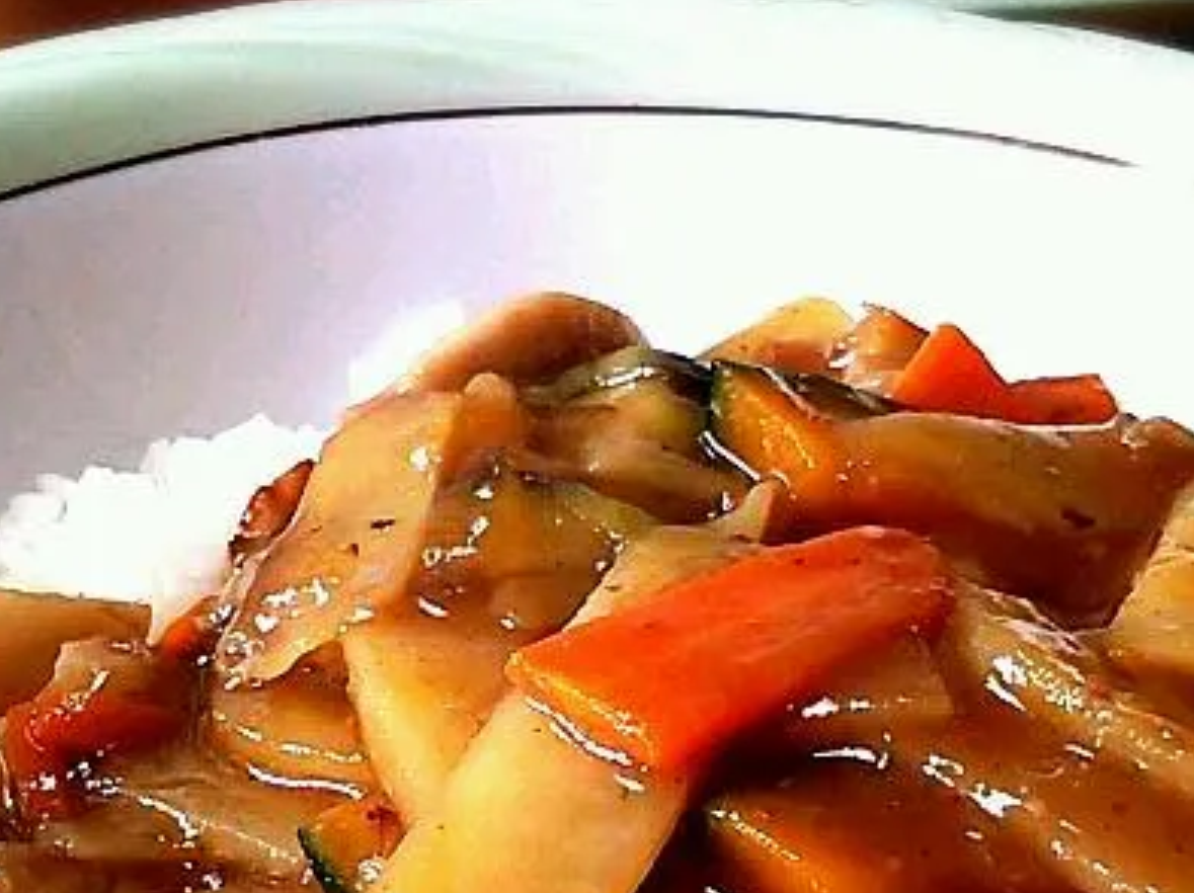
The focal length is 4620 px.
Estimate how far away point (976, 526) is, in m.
0.393
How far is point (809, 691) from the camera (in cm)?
37.7
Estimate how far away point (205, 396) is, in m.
0.457
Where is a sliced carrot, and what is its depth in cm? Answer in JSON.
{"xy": [730, 645], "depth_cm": 37.4}
